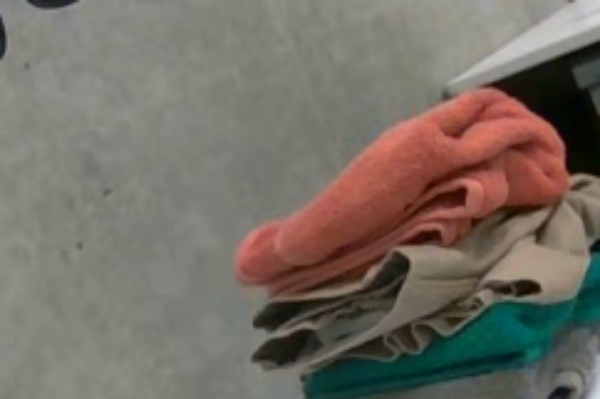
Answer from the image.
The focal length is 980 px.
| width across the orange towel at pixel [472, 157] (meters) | 0.068 |
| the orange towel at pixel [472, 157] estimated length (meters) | 0.236 |
